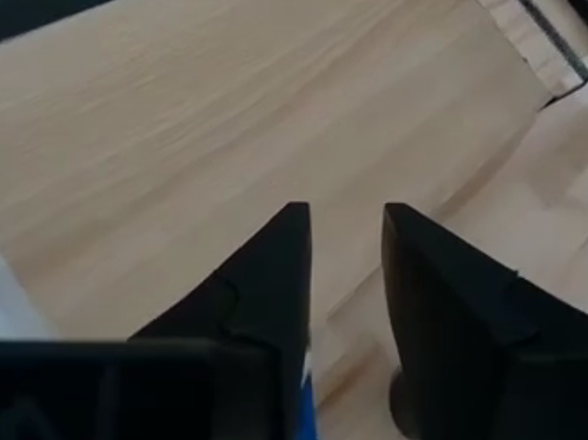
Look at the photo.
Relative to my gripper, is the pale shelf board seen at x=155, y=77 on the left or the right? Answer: Left.
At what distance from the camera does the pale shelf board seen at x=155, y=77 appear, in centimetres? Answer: Roughly 30.1 centimeters.
